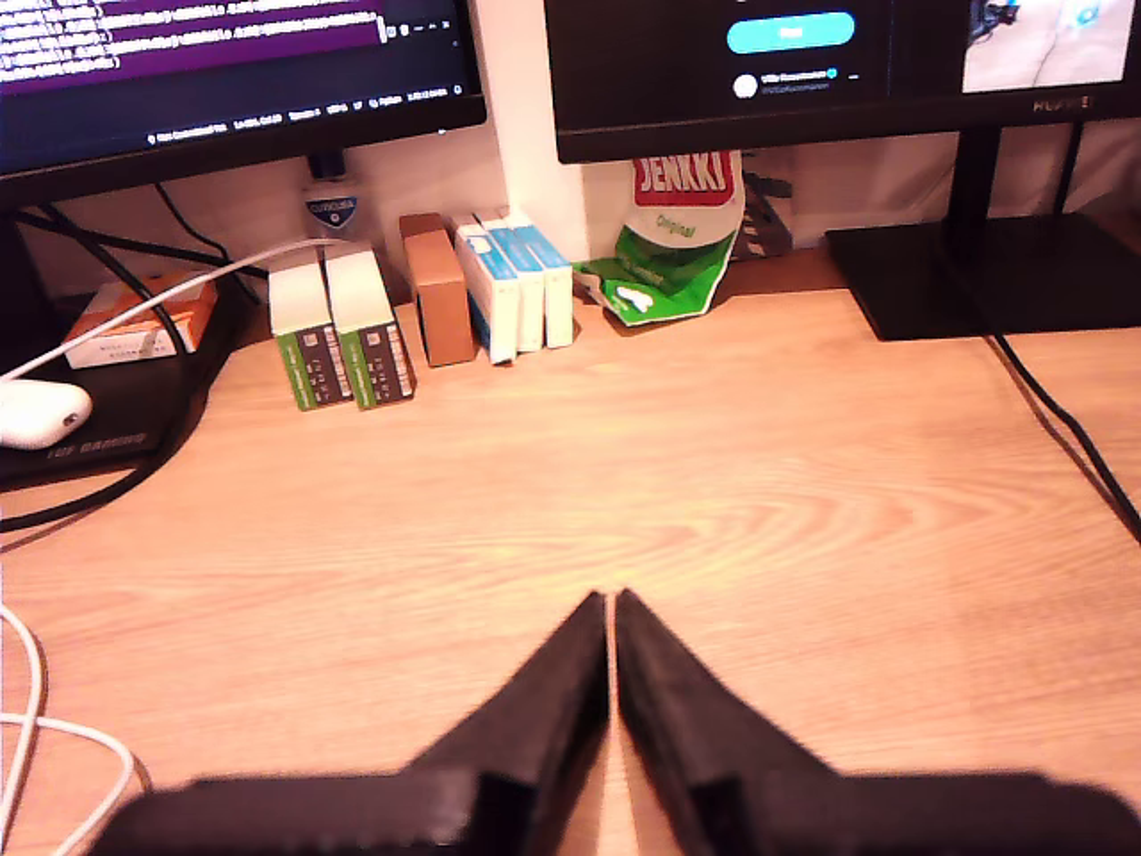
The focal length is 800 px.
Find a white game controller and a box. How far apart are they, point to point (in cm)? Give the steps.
White game controller: at (41, 411), depth ≈ 42.6 cm
Box: at (437, 275), depth ≈ 48.4 cm
Difference in the image plane ≈ 21.4 cm
Depth difference = 48.4 - 42.6 = 5.8 cm
Distance = sqrt(difference in the image plane^2 + depth difference^2) = sqrt(21.4^2 + 5.8^2) = 22.2 cm
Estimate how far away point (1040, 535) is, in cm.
32.2
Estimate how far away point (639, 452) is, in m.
0.400
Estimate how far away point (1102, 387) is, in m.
0.411
